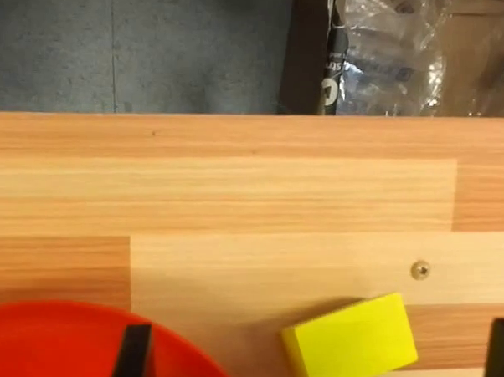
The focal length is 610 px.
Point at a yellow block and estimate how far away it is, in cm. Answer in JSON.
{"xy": [347, 344], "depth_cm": 24.1}
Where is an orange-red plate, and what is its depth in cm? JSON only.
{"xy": [31, 348], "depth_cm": 24.0}
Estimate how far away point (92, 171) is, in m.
0.238
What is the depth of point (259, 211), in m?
0.250
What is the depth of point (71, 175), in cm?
23.8
